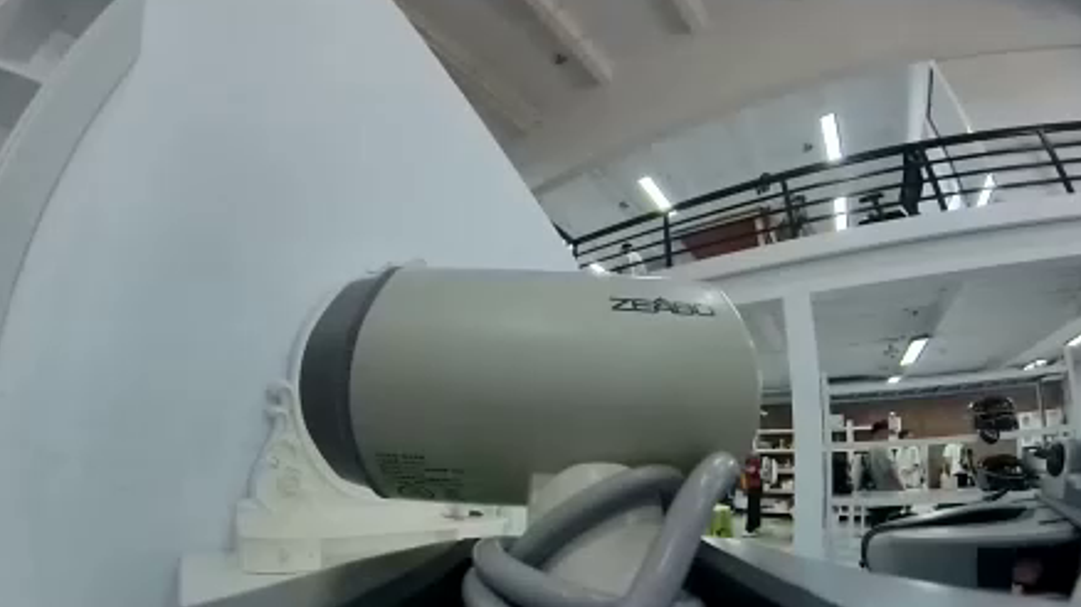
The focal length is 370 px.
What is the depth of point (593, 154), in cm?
449.6
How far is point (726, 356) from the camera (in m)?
0.099
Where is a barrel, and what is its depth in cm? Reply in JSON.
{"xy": [531, 381], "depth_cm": 9.5}
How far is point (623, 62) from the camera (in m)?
4.229
